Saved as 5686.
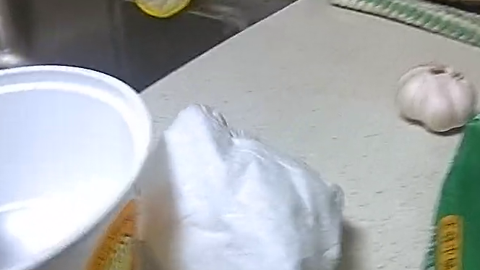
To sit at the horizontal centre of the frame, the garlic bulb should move left.
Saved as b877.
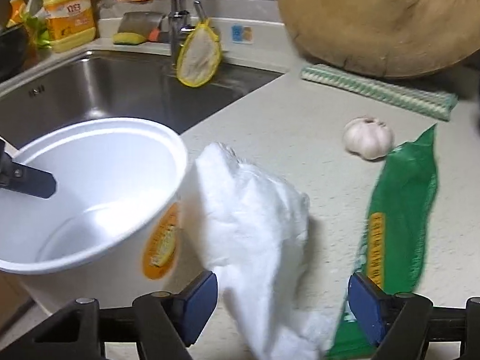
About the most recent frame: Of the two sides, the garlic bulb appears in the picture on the right.
